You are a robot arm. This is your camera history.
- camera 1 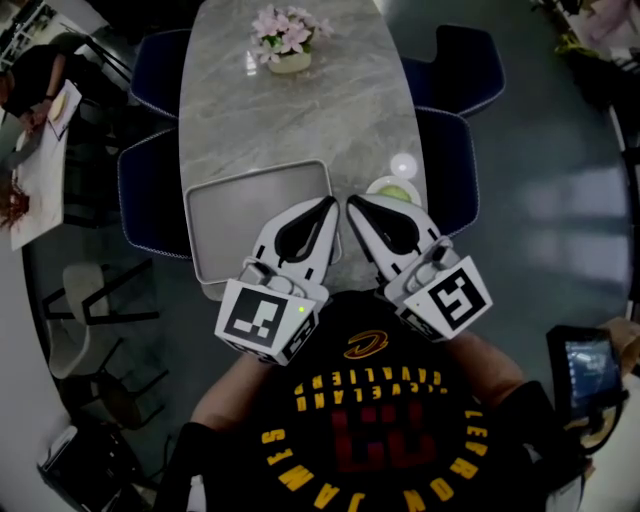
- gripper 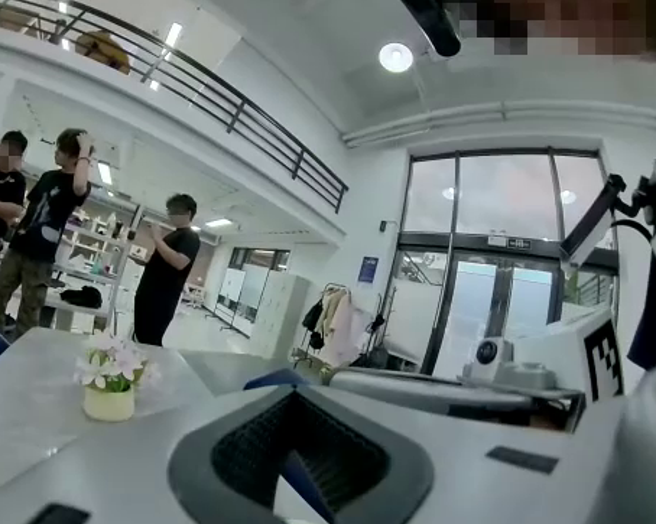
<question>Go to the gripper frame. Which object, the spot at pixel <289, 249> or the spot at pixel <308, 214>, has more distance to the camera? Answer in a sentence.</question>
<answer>That would be the spot at pixel <289, 249>.</answer>
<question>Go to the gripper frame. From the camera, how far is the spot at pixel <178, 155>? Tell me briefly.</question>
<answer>Approximately 2.1 m.</answer>
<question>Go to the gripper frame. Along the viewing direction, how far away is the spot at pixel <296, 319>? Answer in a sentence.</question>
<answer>The depth is 4.1 m.</answer>
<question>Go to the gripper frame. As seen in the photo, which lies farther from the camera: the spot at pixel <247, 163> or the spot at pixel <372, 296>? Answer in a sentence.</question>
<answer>The more distant is the spot at pixel <372, 296>.</answer>
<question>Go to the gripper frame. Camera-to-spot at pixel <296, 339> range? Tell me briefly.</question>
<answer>About 4.0 m from the camera.</answer>
